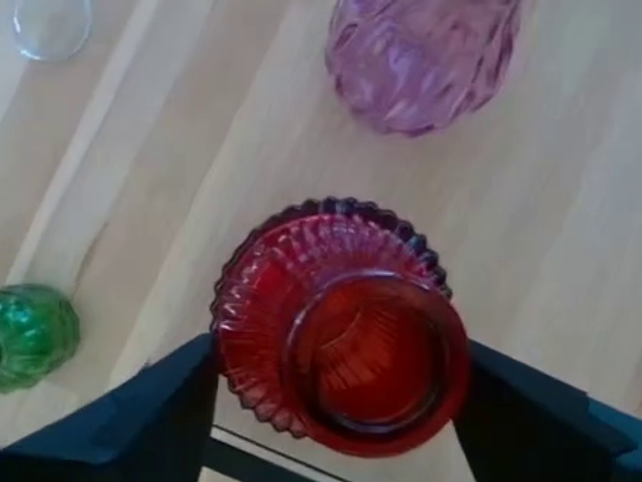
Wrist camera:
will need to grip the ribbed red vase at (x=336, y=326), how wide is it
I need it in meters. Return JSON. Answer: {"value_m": 0.049}
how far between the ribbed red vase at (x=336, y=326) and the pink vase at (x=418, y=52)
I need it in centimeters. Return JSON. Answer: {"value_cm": 10.1}
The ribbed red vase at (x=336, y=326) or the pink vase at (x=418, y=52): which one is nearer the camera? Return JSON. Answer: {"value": "ribbed red vase"}
